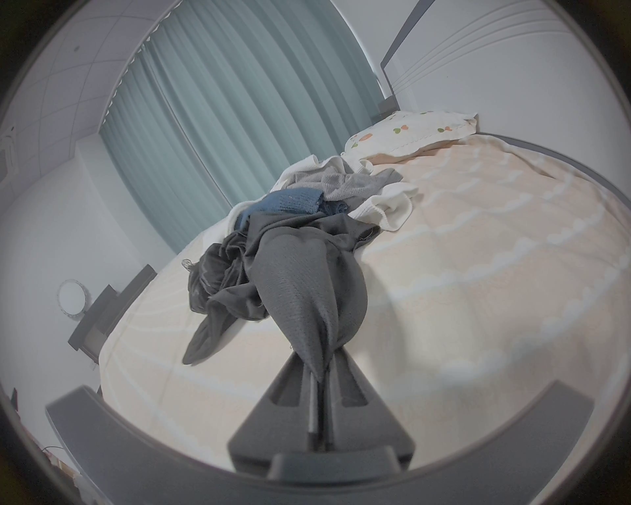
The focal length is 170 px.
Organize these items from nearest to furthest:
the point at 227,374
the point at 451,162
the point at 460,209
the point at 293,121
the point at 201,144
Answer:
1. the point at 227,374
2. the point at 460,209
3. the point at 451,162
4. the point at 293,121
5. the point at 201,144

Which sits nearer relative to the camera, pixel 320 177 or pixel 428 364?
pixel 428 364

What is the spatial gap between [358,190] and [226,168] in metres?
1.69

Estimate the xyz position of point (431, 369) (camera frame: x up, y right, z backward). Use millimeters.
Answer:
(-76, 76, -84)

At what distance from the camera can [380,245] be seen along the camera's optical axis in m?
0.20

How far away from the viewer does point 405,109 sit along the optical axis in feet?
2.21

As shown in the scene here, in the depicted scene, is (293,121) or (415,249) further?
(293,121)

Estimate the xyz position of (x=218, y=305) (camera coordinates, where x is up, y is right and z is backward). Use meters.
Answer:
(-0.067, -0.122, -0.193)

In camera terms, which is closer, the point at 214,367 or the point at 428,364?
the point at 428,364

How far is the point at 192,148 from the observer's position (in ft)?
4.34

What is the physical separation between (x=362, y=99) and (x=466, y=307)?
1.56m

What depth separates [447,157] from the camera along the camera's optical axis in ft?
1.02

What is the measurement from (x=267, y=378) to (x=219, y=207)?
6.589 ft

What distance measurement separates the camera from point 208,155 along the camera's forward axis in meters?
1.37

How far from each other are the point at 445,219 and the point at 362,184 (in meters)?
0.13

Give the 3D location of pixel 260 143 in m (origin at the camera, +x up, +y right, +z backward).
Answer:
(0.943, -0.468, -1.281)

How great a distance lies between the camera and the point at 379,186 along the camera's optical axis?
0.25 meters

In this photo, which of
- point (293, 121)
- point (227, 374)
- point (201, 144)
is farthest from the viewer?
point (201, 144)

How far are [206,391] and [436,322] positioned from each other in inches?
9.53

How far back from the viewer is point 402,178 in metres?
0.28

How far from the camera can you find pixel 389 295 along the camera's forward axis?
0.15 m

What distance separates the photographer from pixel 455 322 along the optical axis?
97 mm

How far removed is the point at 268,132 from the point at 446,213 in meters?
1.51
